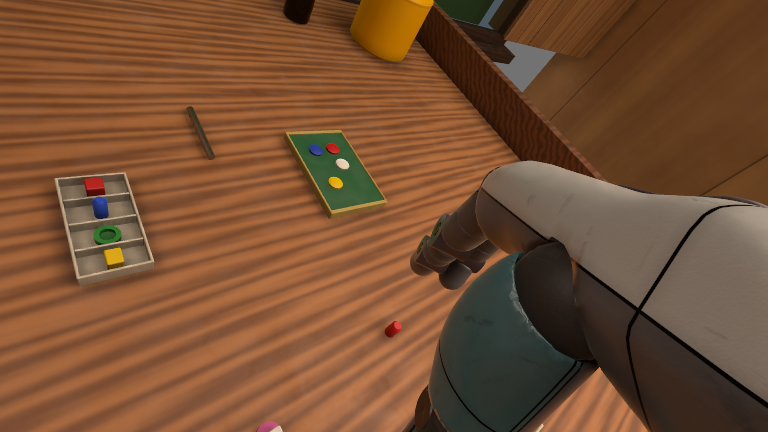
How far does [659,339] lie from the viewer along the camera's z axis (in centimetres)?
6.2

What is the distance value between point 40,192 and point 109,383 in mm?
247

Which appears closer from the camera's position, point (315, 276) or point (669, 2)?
point (315, 276)

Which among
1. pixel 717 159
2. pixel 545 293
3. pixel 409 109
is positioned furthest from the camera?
pixel 717 159

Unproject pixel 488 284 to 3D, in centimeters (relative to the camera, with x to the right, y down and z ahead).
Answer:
(2.9, 1.9, 9.9)

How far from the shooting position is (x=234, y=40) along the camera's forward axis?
30.83 inches

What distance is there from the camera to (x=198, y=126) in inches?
22.78

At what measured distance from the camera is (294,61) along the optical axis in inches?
33.03

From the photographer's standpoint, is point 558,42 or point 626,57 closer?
point 558,42

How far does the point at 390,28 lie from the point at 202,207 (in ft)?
2.386

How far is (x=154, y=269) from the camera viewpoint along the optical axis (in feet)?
1.415

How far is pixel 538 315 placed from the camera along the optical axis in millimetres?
88

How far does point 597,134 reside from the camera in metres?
2.503

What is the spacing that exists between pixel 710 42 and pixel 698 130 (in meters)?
0.475

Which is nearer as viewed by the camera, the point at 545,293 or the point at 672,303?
the point at 672,303

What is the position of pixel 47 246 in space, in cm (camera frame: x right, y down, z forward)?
(-36.9, 3.3, 39.6)

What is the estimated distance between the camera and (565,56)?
2.565 metres

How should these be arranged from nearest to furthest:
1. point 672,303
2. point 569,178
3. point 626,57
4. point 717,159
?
1. point 672,303
2. point 569,178
3. point 717,159
4. point 626,57

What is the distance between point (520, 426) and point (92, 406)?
407 millimetres

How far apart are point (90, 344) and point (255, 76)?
56.2cm

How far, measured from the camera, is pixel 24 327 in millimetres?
348

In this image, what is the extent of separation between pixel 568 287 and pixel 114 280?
47.5 centimetres

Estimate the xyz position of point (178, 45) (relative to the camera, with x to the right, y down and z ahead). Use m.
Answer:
(-0.393, -0.326, 0.692)
